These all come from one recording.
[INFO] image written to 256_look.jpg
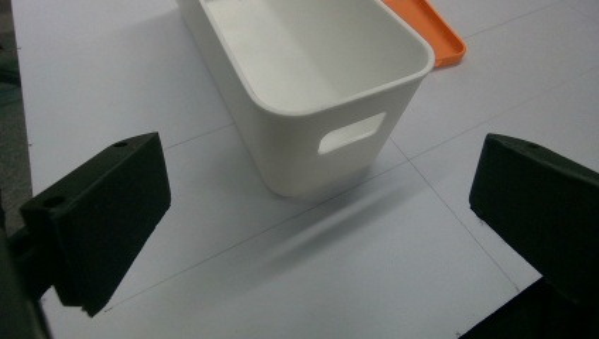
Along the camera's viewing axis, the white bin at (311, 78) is 11 in out.
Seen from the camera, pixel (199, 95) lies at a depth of 10 in.
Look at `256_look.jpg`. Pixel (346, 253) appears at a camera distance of 8 in.
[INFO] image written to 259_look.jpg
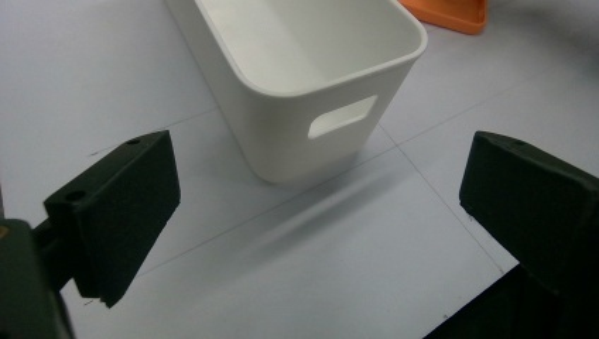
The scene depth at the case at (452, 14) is 13 in.
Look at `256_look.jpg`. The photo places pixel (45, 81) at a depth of 10 in.
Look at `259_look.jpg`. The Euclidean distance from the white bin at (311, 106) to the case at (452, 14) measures 11 in.
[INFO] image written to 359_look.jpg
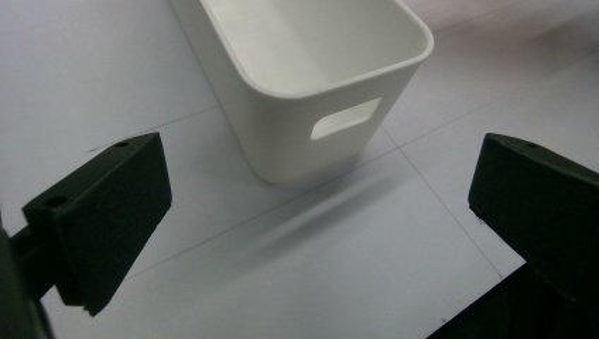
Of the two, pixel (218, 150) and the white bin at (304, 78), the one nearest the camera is pixel (218, 150).
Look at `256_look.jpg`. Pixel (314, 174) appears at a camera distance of 7 in.
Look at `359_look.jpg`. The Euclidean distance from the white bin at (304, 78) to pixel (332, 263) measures 6 in.
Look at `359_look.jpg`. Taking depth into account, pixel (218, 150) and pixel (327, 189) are 3 in apart.
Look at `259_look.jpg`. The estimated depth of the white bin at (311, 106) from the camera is 5 in.
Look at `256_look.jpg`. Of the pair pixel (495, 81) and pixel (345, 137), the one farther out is pixel (495, 81).
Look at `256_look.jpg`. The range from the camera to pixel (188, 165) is 9 in.
